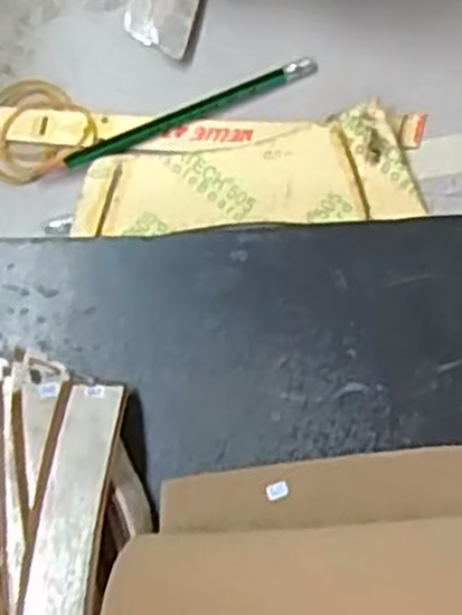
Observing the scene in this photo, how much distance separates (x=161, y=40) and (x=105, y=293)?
5.62 inches

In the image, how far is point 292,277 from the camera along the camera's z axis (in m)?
0.366

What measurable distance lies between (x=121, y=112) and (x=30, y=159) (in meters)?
0.049

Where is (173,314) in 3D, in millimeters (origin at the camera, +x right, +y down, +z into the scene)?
(-23, 3, 364)

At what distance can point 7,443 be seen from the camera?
0.328m

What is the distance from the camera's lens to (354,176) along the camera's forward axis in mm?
411

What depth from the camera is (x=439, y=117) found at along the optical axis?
16.88 inches

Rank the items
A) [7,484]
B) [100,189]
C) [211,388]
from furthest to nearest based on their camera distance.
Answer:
[100,189]
[211,388]
[7,484]

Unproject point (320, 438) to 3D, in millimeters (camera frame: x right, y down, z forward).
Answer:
(35, 50, 350)

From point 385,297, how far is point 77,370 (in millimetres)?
127

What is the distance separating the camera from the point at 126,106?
442 millimetres

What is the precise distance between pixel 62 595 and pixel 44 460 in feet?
0.154

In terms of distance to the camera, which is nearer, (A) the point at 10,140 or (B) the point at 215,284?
(B) the point at 215,284

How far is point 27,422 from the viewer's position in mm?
328

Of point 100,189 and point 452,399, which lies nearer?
point 452,399

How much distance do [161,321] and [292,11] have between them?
186 millimetres

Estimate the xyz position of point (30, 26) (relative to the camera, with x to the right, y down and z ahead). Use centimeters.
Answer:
(-10.2, -14.4, 45.5)

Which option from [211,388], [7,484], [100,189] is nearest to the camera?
[7,484]

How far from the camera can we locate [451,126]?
42.7 centimetres

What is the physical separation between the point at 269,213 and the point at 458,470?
0.147 meters

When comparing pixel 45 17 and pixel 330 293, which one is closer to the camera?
pixel 330 293

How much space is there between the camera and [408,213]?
1.345ft

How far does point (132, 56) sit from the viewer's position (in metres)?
0.448
